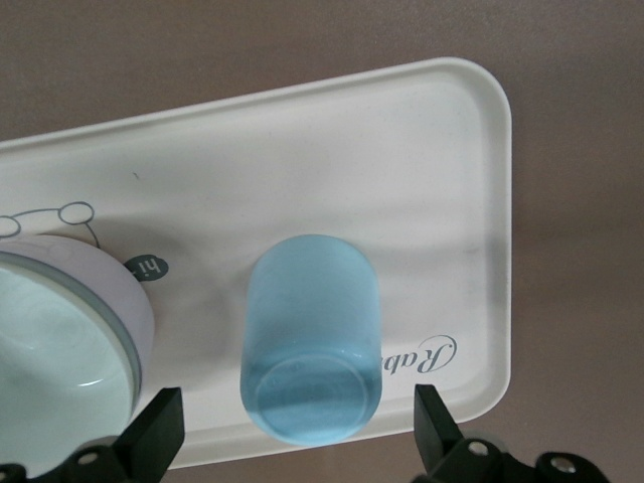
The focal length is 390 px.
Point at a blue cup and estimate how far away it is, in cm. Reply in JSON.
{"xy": [310, 337], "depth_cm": 14.3}
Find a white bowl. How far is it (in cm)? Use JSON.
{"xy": [55, 362], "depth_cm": 22.2}
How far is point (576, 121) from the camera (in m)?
0.20
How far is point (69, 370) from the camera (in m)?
0.22
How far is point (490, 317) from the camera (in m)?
0.24
